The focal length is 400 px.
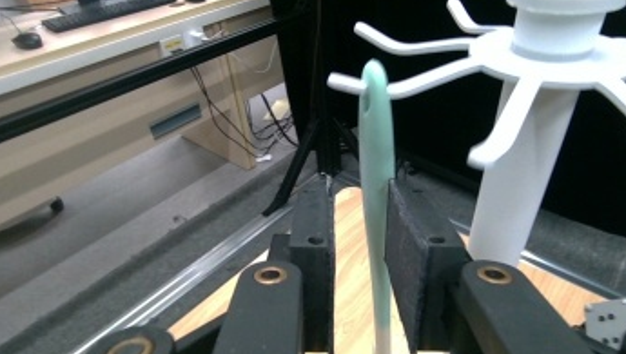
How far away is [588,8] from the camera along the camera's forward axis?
3.31 inches

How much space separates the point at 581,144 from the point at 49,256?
1859 millimetres

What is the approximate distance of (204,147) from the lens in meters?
2.005

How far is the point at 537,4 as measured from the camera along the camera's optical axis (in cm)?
8.9

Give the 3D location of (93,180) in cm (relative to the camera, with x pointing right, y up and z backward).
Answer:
(-103.6, -1.8, -186.7)

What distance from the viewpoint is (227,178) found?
1788 mm

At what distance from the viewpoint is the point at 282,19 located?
1.259m

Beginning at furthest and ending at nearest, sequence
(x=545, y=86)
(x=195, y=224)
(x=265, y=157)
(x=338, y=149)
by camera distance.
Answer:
(x=265, y=157), (x=338, y=149), (x=195, y=224), (x=545, y=86)

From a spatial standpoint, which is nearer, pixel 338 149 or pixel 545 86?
pixel 545 86

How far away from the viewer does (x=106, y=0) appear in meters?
1.432

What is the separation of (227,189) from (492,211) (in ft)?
5.442

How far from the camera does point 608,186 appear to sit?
1.148m

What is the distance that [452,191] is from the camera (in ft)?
5.534

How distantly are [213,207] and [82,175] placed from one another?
49.9 centimetres

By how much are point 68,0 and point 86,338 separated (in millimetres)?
1195

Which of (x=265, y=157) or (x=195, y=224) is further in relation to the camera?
(x=265, y=157)

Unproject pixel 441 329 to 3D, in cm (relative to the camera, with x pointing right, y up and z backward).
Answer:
(2.6, -3.1, -7.9)

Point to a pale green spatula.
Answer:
(376, 209)
